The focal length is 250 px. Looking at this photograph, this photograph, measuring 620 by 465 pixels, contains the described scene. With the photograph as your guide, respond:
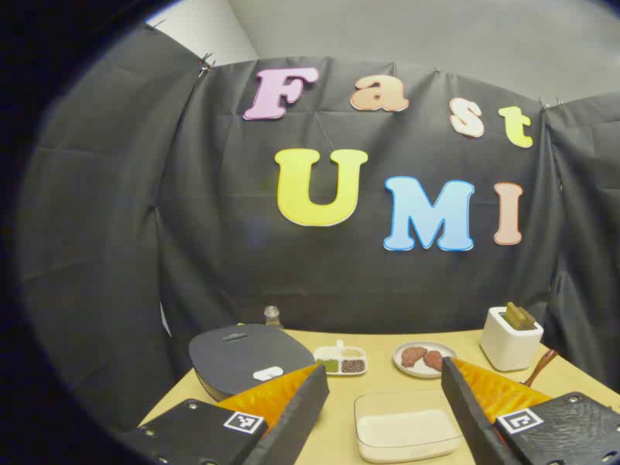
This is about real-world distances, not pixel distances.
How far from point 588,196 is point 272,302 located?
158.8 cm

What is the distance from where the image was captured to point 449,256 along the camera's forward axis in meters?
0.948

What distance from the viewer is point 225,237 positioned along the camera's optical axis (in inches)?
43.03

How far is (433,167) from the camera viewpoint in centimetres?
95.0

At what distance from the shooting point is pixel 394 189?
0.981 meters

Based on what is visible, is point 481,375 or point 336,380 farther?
point 336,380

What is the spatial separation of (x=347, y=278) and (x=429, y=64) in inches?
52.02

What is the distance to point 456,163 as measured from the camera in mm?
931

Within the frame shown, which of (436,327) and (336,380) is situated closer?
(336,380)

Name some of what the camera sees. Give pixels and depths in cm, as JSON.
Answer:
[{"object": "rice cooker", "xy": [241, 357], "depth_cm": 47.1}, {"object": "wooden spoon", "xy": [542, 364], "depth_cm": 30.7}]

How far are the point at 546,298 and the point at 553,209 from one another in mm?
528

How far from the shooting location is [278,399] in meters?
0.111

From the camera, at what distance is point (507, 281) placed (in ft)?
2.947

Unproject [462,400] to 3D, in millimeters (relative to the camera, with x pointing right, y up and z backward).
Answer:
(71, -102, -83)

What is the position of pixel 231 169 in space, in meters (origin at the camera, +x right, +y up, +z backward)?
(-0.383, 0.323, -1.085)

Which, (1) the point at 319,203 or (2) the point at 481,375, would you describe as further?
(1) the point at 319,203

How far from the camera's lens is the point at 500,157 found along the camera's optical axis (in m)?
0.889

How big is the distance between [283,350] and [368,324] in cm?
61.1
